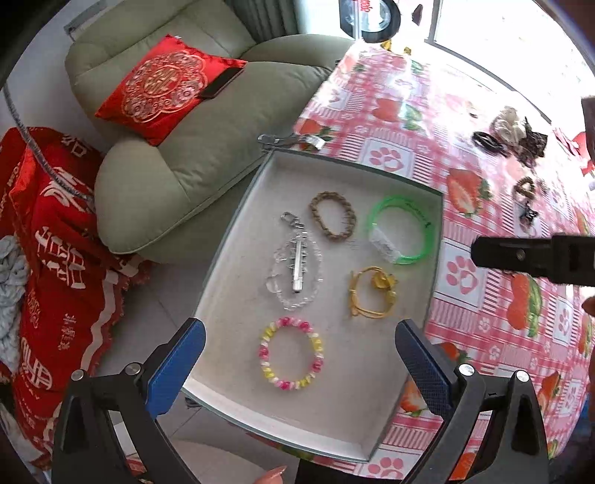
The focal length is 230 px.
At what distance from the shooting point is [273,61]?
0.583m

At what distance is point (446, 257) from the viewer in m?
0.226

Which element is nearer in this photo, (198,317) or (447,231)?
(198,317)

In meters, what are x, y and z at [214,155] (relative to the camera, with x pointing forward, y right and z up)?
(0.462, -0.195, 0.226)

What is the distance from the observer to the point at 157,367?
2.58 inches

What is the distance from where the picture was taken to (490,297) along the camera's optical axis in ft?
0.663

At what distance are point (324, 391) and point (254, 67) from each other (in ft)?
2.760

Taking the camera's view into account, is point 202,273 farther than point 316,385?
Yes

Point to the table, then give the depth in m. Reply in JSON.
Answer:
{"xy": [465, 283], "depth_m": 0.213}

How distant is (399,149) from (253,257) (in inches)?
9.74

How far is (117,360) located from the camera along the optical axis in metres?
0.775

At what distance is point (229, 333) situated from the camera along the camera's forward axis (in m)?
0.224

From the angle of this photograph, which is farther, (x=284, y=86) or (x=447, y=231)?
(x=284, y=86)

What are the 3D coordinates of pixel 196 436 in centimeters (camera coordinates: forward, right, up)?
(65.2, -42.4, -74.8)

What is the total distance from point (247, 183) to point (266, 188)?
0.338 m

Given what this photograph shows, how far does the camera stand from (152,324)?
827 mm

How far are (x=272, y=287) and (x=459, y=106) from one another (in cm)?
48.7

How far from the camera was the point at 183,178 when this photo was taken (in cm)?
44.8
